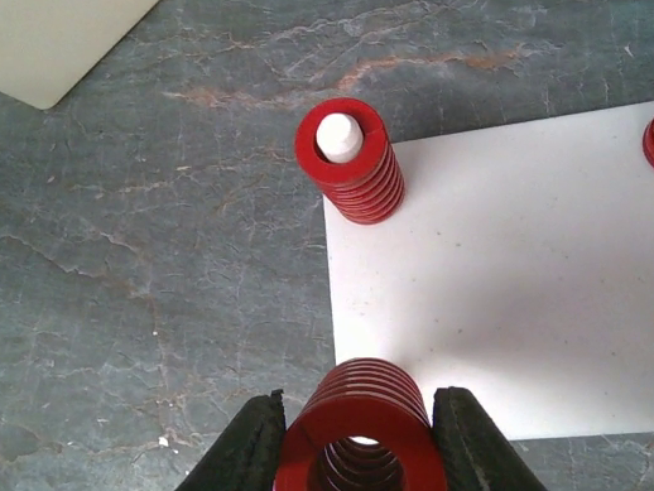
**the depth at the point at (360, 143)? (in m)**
Estimated at 0.150 m.

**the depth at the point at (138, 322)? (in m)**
Estimated at 0.229 m.

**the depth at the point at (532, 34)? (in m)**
Estimated at 0.213 m.

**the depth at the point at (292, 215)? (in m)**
Estimated at 0.222 m.

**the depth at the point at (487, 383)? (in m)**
Estimated at 0.175 m.

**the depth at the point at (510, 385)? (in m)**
Estimated at 0.173 m.

